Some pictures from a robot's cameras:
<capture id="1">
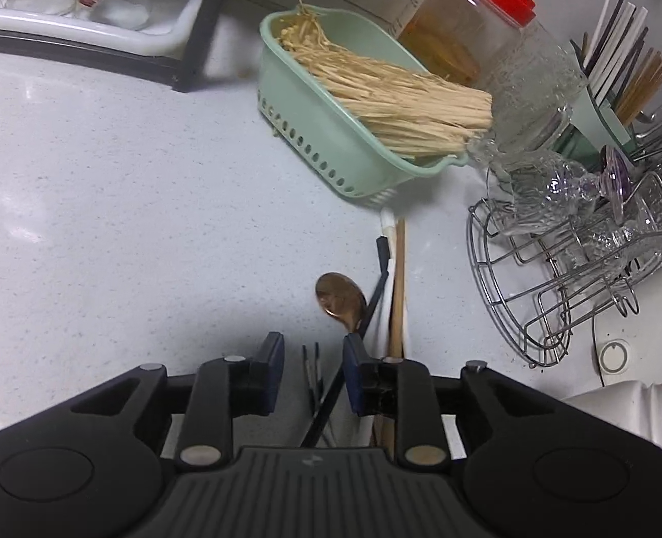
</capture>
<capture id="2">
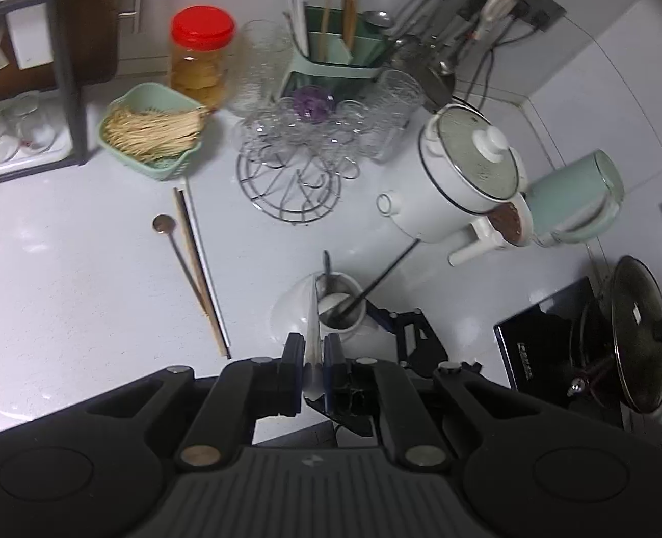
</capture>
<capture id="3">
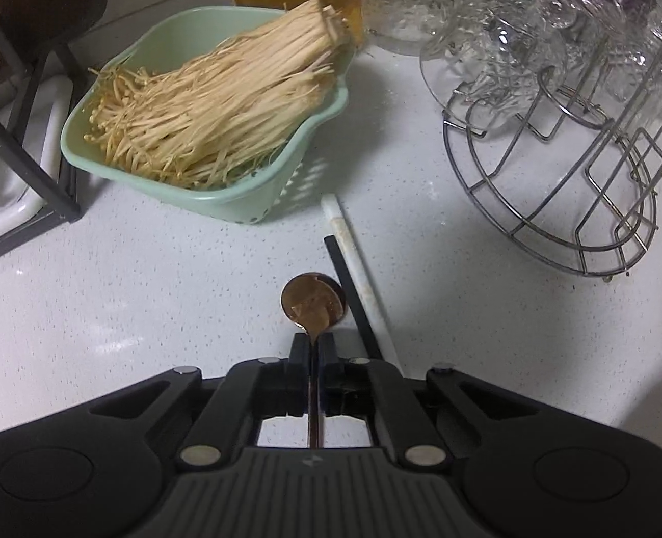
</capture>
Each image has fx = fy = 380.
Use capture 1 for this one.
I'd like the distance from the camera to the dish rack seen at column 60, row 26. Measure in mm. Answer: Approximately 155 mm.
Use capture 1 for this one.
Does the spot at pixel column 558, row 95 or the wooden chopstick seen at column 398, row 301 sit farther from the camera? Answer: The more distant is the spot at pixel column 558, row 95.
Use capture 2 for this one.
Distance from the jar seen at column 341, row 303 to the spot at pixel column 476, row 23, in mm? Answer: I'd say 497 mm.
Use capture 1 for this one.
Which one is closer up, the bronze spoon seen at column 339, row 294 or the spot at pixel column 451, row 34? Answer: The bronze spoon seen at column 339, row 294 sits closer.
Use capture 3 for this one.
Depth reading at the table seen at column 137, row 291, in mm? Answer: 193 mm or so.
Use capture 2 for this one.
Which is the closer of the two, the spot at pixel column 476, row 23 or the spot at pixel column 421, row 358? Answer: the spot at pixel column 421, row 358
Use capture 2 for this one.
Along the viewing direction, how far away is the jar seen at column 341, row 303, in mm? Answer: Roughly 423 mm.
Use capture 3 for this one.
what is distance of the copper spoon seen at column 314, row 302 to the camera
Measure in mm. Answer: The copper spoon seen at column 314, row 302 sits about 181 mm away.
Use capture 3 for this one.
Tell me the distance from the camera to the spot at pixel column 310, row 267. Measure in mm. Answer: 195 mm from the camera.
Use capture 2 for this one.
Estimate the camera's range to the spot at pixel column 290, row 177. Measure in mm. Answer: It's about 597 mm away.
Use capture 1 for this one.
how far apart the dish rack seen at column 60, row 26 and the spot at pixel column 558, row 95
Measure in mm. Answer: roughly 382 mm
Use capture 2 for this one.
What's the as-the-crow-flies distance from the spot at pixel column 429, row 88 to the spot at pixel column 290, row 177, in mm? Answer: Just about 313 mm.
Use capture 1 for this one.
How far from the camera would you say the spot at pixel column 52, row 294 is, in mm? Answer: 132 mm, roughly.
